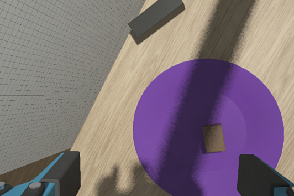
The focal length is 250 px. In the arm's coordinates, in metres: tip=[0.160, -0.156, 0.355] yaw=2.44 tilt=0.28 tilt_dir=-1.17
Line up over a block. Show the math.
Block: pixel (214, 138)
Where the gripper would land: (192, 120)
Offset right in the image ≈ 0.039 m
Offset up in the image ≈ -0.025 m
Image right, in the arm's axes = (cos(yaw), sin(yaw)) = (cos(2.44), sin(2.44)) = (-0.764, 0.645)
Image up, in the arm's axes = (-sin(yaw), cos(yaw)) = (-0.645, -0.764)
Move = offset right * image right + offset up * image up = 0.039 * (-0.764, 0.645) + (-0.025) * (-0.645, -0.764) = (-0.014, 0.044) m
Goal = tip + move = (0.160, -0.156) + (-0.014, 0.044) = (0.146, -0.112) m
Length of the move = sqrt((-0.014)^2 + 0.044^2) = 0.046 m
Lined up before moving (within 0.02 m)? 0.046 >= 0.02, so no
